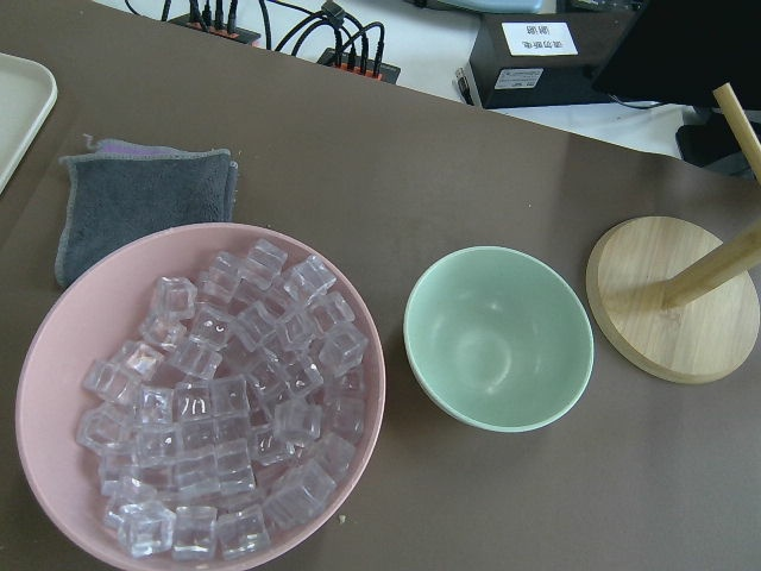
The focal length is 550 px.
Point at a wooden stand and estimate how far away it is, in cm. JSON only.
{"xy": [672, 294], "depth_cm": 45.1}
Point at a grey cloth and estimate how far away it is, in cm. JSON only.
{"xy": [133, 190], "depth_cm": 44.4}
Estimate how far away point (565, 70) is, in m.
0.628
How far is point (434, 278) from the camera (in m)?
0.399
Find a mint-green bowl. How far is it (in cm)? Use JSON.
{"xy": [501, 345], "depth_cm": 42.5}
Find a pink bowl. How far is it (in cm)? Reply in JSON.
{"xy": [99, 312], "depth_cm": 34.0}
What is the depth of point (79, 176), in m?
0.444
